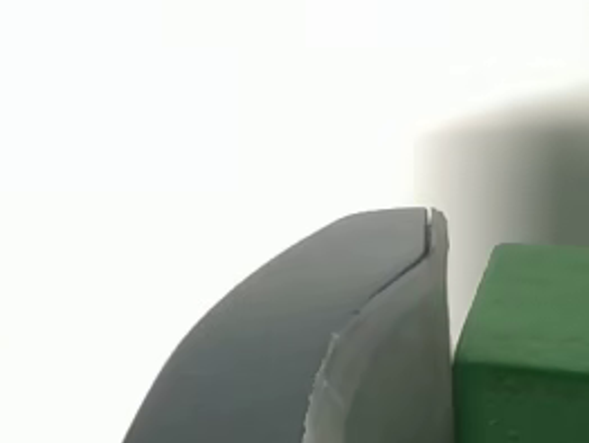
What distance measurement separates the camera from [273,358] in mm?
90

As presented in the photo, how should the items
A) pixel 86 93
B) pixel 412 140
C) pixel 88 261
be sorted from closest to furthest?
pixel 412 140 → pixel 86 93 → pixel 88 261

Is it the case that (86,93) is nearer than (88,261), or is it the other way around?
(86,93)

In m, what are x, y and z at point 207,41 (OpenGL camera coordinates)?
(-0.019, 0.041, -0.214)

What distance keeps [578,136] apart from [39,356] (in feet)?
0.563

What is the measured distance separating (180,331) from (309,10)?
0.326ft

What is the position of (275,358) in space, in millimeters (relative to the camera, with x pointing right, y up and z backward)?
(-2, -14, -90)

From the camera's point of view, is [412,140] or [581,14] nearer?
[581,14]

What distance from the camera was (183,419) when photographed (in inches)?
3.38

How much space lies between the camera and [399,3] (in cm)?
19.5

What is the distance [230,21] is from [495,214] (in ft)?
0.248

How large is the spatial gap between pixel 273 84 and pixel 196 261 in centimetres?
5.6

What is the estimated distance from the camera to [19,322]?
10.66 inches

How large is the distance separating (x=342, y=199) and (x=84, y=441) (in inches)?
4.94

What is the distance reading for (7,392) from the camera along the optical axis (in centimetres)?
28.5

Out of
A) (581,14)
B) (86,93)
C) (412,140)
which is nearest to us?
(581,14)

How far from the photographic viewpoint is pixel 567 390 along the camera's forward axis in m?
0.108

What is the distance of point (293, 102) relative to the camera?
0.698 ft

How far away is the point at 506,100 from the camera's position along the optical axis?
0.195m

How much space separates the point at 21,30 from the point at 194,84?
4.5 cm

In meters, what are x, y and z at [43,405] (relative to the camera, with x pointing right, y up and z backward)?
(-0.076, -0.057, -0.282)

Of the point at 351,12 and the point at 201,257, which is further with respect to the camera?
the point at 201,257

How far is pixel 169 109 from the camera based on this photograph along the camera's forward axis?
22.4 centimetres
